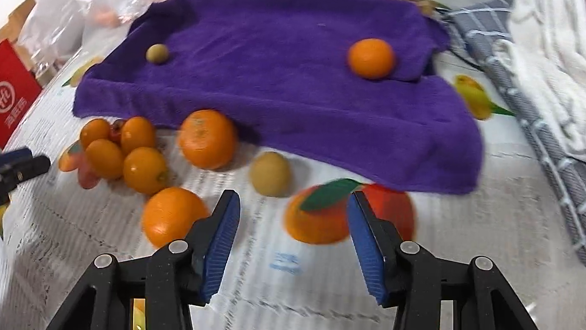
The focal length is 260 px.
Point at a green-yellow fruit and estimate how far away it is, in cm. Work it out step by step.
Position in the image: (270, 172)
Edge pixels: (248, 174), (293, 174)
Size in the image = 293 − 248 = 45 px
True size ≈ 2.7 cm
Distance = focal length × true size ÷ size in the image = 260 × 2.7 ÷ 45 = 15.6 cm
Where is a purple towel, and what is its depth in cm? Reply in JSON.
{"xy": [288, 69], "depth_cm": 23.8}
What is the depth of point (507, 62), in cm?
18.8
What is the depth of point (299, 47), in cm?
26.2
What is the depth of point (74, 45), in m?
0.428
